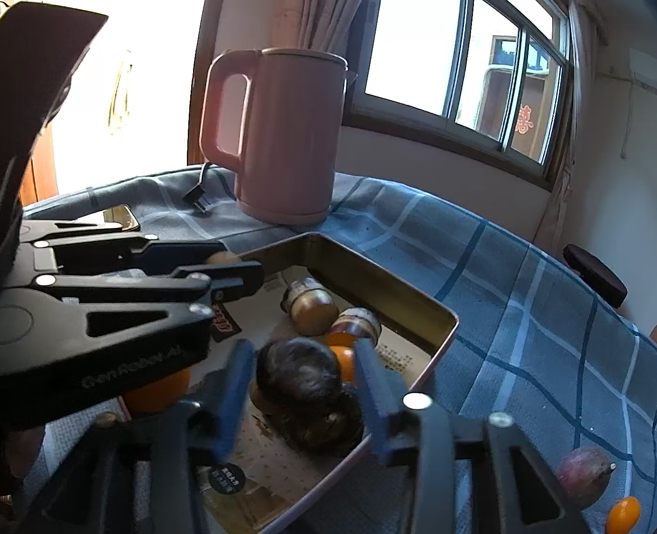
In this photo, of pixel [409, 231] and pixel [528, 210], the one closer to the camera is pixel [409, 231].
From the lens, pixel [261, 516] is about 9.7 centimeters away.
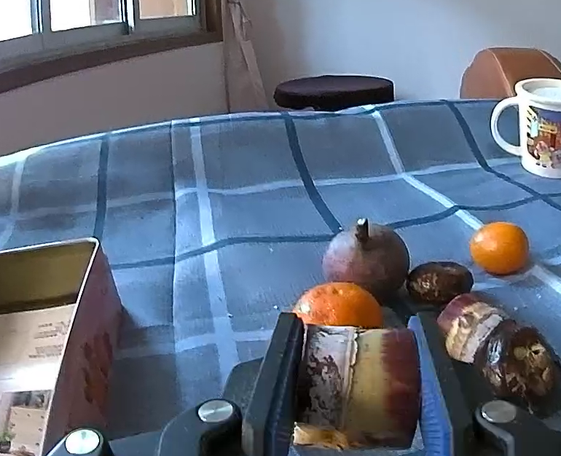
In this photo, of pixel [91, 88] and pixel [385, 6], the one closer to the camera is pixel [91, 88].
From the lens, pixel [315, 341] is about 10.6 centimeters away.
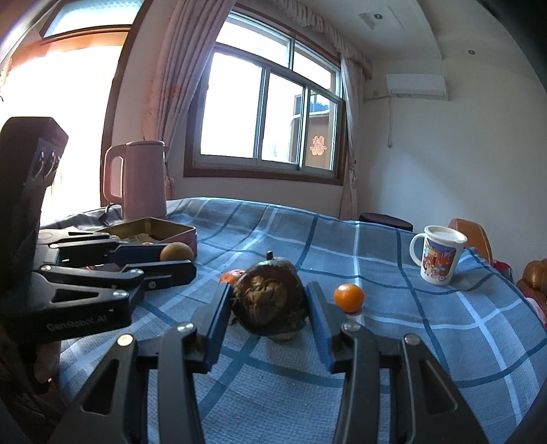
In this photo, of pixel [308, 406] and pixel [138, 257], the one closer to the camera is pixel [308, 406].
From the lens, pixel [399, 100] is about 181.3 centimeters away.
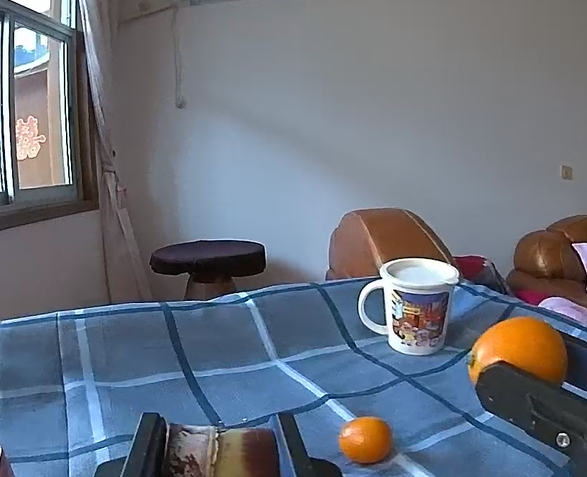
In this photo, of pixel [286, 30] and pixel [409, 419], the one closer to the camera is pixel [409, 419].
From the lens, pixel [424, 476] is about 26.8 centimeters away.
